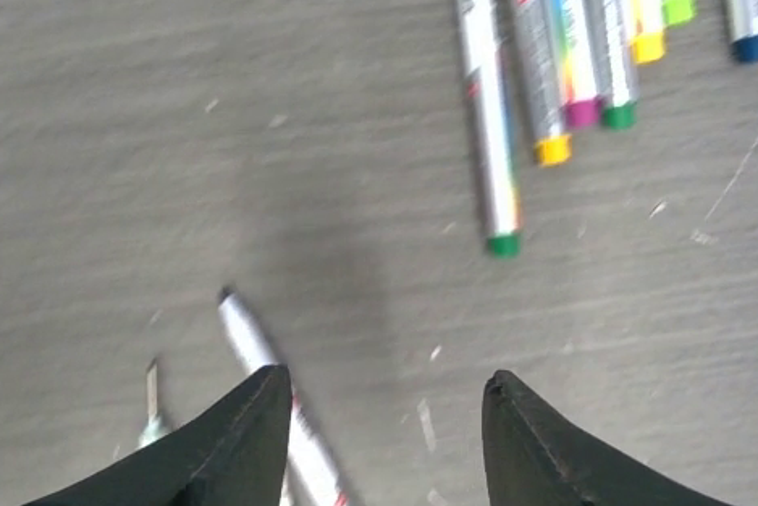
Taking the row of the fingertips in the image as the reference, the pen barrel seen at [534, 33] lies above it.
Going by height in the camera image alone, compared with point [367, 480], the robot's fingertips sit higher.
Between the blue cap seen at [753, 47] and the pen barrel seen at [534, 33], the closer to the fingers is the pen barrel.
